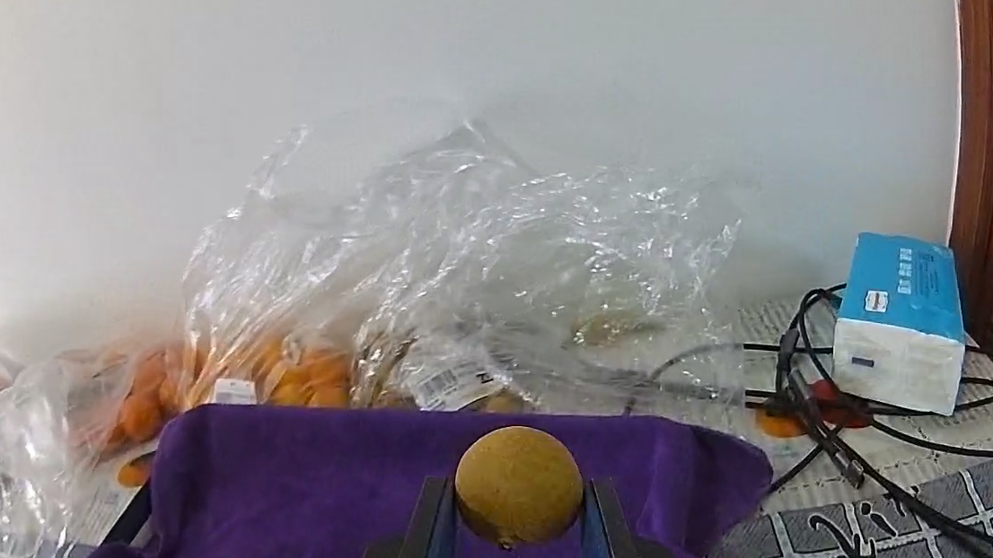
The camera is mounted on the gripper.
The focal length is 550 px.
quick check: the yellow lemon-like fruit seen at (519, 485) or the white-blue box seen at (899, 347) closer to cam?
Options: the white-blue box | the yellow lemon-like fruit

the yellow lemon-like fruit

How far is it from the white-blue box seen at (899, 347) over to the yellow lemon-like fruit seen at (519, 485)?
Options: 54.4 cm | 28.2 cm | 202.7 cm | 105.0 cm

28.2 cm

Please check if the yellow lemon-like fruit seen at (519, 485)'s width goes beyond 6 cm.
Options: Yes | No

No

